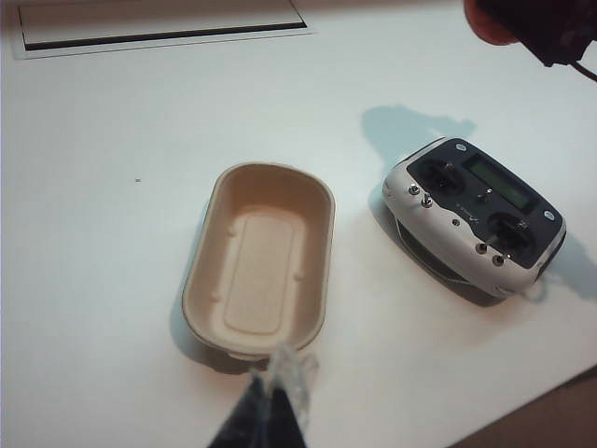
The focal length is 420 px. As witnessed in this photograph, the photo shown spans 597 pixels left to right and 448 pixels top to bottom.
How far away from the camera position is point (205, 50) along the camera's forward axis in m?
0.56

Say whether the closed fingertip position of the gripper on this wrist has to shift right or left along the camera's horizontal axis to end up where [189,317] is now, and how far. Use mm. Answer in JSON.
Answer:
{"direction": "left", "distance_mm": 77}

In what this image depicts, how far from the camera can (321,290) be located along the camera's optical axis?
1.163 feet

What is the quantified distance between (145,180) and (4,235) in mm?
130

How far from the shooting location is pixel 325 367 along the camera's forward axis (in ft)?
1.19

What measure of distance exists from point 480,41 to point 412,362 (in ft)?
1.89

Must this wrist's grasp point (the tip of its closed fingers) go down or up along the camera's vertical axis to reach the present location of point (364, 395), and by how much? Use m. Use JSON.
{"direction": "down", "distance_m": 0.104}

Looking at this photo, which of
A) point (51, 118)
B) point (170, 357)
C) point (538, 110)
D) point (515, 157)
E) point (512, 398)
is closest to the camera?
point (170, 357)

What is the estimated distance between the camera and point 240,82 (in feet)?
1.78

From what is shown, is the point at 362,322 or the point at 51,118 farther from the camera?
the point at 51,118

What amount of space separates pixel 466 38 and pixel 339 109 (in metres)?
0.32

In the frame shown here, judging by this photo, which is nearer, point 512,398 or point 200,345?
point 200,345

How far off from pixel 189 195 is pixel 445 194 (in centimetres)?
25.8

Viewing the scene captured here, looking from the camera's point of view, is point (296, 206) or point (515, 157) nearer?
point (296, 206)

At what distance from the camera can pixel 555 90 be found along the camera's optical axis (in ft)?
2.20

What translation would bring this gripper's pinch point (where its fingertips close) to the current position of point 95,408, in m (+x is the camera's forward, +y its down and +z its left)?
(0.219, 0.097, 0.146)

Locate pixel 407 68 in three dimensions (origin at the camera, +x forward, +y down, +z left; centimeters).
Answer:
(62.9, -23.2, -14.9)

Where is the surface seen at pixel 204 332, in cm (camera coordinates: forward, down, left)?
(31.2, 7.9, 7.5)

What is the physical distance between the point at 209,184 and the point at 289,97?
0.18m

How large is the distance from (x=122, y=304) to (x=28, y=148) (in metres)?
0.20

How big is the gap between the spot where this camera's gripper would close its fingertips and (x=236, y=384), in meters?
0.27

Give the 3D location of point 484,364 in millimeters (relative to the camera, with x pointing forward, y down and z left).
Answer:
(391, 128, -164)

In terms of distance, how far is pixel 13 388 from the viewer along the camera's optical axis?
0.31 meters

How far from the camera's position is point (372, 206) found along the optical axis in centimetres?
47.1

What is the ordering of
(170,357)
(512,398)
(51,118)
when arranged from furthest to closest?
(51,118) > (512,398) > (170,357)

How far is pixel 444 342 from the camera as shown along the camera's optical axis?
39.7 cm

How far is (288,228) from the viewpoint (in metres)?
0.43
